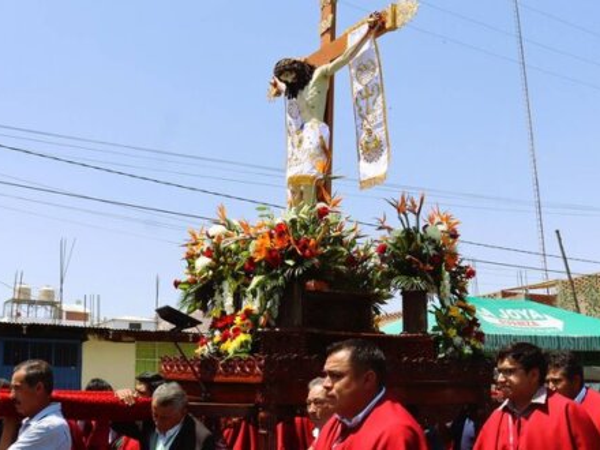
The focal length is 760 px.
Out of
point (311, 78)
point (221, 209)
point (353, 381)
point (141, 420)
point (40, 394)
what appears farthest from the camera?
point (311, 78)

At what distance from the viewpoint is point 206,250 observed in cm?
562

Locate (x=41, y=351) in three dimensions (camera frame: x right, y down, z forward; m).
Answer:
(-5.00, 2.44, 14.89)

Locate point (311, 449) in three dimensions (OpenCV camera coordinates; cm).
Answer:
(5, 102, 346)

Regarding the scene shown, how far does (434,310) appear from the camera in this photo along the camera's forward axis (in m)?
5.87

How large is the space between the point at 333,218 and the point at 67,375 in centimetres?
1135

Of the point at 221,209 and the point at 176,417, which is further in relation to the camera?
the point at 221,209

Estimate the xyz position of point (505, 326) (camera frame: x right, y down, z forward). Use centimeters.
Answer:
(297, 147, 1091)

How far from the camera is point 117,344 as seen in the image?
16455 mm

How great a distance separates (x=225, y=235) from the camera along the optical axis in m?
5.58

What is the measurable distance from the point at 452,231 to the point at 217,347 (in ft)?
6.69

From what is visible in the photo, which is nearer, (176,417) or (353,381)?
(353,381)

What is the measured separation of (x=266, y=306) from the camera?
516 centimetres

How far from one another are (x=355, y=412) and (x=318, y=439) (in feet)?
1.68

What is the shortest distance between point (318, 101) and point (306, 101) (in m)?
0.11

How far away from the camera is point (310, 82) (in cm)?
682

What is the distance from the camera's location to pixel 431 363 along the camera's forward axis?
5.23 meters

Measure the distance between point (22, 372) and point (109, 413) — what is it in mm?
853

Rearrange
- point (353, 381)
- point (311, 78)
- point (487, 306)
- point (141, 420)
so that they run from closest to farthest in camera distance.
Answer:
point (353, 381) < point (141, 420) < point (311, 78) < point (487, 306)

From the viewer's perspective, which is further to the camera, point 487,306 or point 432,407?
point 487,306

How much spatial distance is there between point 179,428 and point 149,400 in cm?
52

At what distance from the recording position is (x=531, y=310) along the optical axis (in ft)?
39.2

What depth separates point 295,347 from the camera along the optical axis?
4.98m
